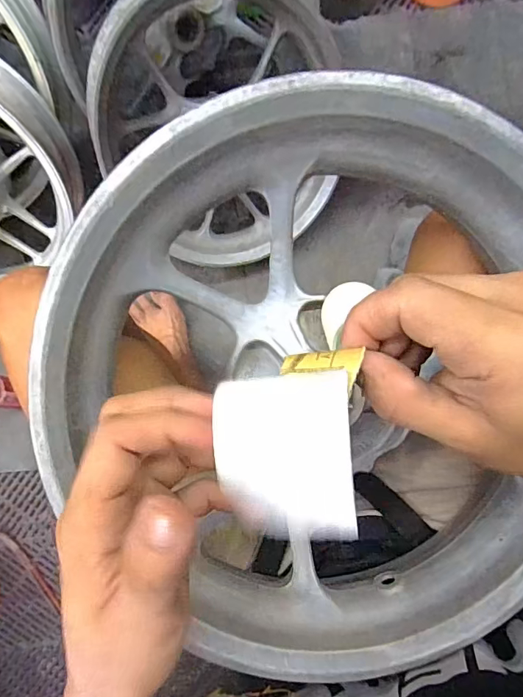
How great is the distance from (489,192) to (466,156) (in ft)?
0.091

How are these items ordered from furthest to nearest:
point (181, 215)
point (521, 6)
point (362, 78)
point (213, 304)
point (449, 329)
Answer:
point (521, 6) → point (213, 304) → point (181, 215) → point (362, 78) → point (449, 329)

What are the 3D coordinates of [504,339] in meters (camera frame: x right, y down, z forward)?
(0.082, -0.002, 0.156)

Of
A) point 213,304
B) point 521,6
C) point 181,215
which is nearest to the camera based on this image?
point 181,215

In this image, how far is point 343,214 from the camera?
2.897 ft

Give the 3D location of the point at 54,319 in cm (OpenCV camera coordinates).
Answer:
(-11.1, -1.2, 26.3)

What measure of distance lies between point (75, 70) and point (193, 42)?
17.9 cm

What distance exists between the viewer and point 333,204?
87.8 centimetres

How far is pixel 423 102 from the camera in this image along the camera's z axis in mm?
267

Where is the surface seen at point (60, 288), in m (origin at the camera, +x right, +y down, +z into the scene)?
(-0.106, -0.029, 0.262)

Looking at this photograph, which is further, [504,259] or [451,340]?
[504,259]

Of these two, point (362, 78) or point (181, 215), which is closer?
point (362, 78)

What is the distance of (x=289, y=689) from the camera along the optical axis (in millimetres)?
296

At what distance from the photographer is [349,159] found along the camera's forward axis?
307 mm

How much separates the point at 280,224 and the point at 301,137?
0.054m

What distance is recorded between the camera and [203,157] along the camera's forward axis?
0.280 m

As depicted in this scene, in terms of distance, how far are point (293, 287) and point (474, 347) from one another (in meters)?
0.194

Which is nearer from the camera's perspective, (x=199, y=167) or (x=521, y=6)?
(x=199, y=167)

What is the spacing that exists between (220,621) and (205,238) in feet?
2.074

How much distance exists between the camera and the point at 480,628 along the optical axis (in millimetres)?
276

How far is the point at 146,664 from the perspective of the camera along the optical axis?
16.1cm

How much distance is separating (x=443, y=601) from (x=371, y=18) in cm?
101.2

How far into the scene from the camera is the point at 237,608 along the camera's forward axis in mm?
299
